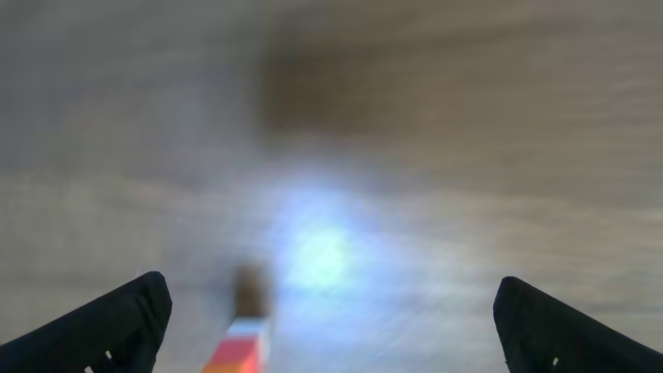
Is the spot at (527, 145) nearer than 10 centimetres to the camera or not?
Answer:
No.
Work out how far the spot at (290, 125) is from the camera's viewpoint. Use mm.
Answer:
It's about 224 millimetres away.
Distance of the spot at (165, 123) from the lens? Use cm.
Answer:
About 22.6 centimetres from the camera.
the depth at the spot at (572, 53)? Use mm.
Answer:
I'd estimate 212 millimetres.
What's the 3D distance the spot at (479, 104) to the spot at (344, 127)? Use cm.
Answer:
That's roughly 8.9 centimetres.
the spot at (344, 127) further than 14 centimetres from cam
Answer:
Yes.
